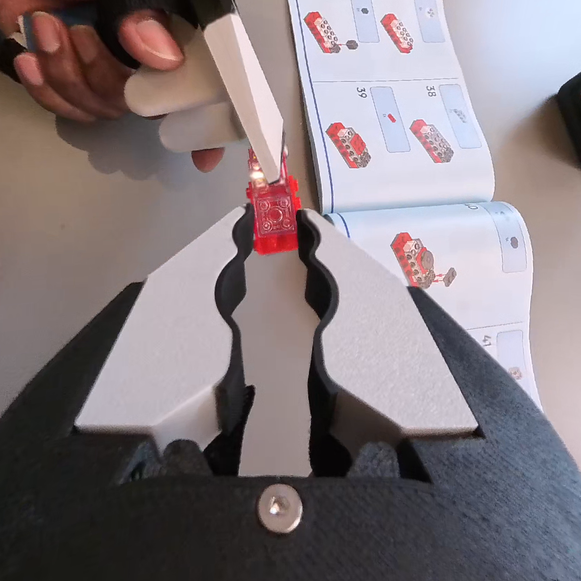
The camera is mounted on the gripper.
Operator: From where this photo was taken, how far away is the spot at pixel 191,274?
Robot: 3.9 in.
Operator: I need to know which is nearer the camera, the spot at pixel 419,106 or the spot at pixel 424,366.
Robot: The spot at pixel 424,366.
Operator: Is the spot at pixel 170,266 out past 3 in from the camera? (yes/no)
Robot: Yes.
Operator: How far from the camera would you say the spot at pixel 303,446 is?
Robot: 9.2 in.
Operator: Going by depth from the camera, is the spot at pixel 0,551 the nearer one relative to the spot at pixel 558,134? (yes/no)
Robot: Yes.
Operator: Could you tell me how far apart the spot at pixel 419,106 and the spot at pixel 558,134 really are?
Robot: 4.7 in.
